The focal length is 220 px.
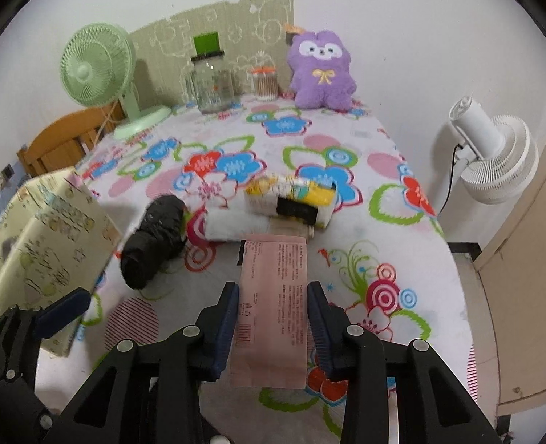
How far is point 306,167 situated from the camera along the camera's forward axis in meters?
0.264

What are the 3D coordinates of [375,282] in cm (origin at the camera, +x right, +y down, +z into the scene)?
(8.0, 4.6, 15.7)

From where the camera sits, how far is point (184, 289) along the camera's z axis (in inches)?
6.50

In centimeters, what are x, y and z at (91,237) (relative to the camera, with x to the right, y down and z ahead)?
(-17.4, 1.2, 16.2)

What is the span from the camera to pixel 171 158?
12.45 inches

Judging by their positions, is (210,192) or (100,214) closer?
(100,214)

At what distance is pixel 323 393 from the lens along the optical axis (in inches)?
4.21

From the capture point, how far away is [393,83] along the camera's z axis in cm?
45.1

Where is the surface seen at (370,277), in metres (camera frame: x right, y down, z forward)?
(0.077, 0.043, 0.161)

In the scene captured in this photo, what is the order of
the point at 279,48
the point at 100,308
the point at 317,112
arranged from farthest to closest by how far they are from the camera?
the point at 279,48, the point at 317,112, the point at 100,308

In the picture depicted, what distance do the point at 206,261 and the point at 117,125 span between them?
572 millimetres

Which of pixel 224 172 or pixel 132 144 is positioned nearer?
pixel 224 172

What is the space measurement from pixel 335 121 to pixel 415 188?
7.88 inches

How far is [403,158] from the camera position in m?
0.278

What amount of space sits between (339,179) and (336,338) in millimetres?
203

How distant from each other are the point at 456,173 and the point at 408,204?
43.8cm

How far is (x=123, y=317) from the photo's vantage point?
147 millimetres

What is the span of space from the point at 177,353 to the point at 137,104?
619mm

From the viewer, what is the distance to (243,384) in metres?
0.092

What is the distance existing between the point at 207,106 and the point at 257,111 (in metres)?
0.111

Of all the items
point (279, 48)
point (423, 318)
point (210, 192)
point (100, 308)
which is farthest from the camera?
point (279, 48)

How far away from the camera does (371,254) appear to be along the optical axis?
0.573 feet

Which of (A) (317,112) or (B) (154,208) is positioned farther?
(A) (317,112)
